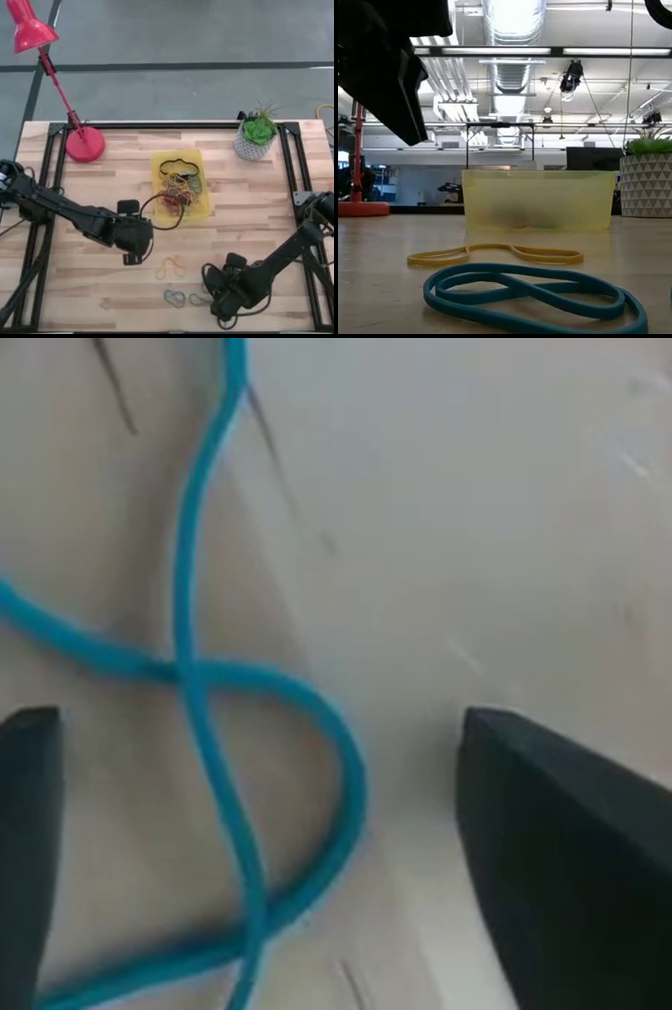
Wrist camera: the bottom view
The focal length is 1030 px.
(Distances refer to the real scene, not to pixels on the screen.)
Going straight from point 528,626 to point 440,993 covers 3.9 cm.
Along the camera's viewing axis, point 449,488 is 10.1 cm out.
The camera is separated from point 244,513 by 9.8 cm.
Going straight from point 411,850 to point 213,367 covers 5.2 cm.
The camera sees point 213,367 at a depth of 9.5 cm.
